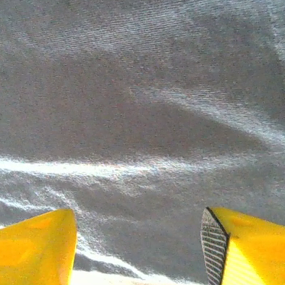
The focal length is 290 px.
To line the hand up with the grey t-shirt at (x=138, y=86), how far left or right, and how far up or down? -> 0.000 metres left; 0.033 metres up
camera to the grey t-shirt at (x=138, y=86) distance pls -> 0.114 metres
